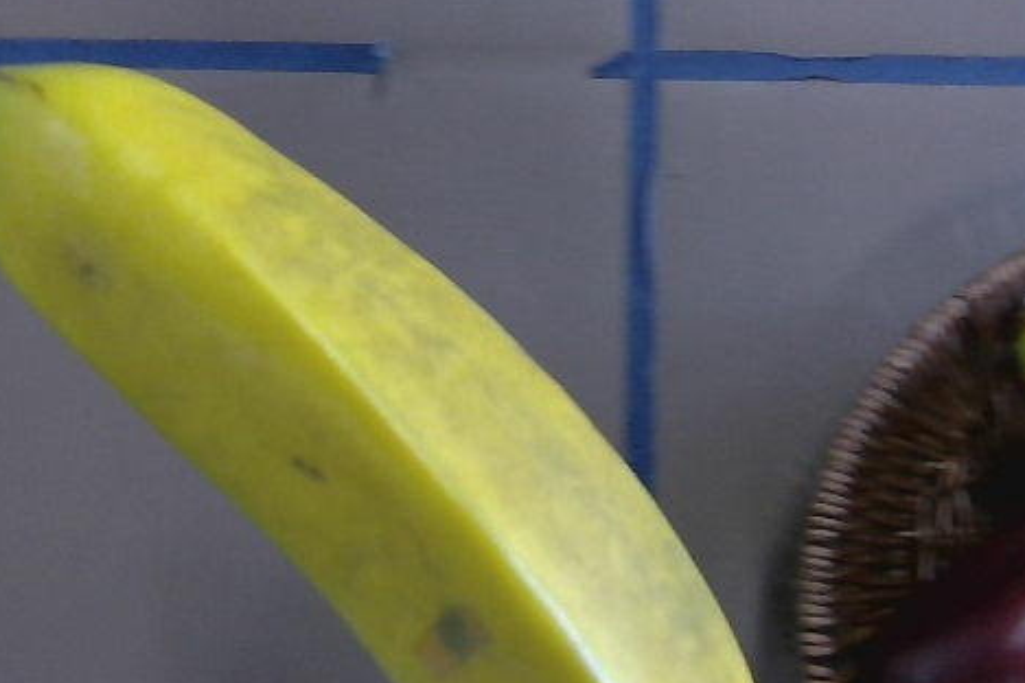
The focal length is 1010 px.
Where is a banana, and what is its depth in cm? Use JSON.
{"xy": [489, 546], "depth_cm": 10.3}
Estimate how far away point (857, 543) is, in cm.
32.3
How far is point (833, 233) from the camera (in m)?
0.342
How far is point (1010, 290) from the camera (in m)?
0.305
